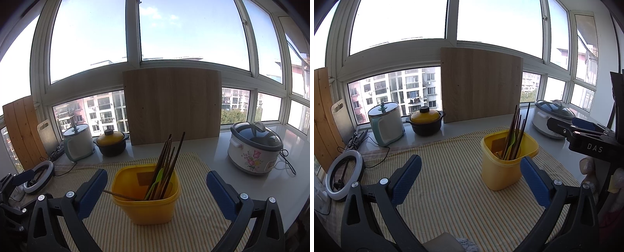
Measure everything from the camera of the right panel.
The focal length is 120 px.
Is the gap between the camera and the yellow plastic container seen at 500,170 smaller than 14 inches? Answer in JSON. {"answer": true}
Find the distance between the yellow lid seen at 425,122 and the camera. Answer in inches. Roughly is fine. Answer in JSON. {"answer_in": 20}
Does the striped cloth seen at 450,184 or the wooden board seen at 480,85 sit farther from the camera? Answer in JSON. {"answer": "wooden board"}
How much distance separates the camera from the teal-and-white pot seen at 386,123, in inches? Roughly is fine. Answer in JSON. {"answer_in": 16}
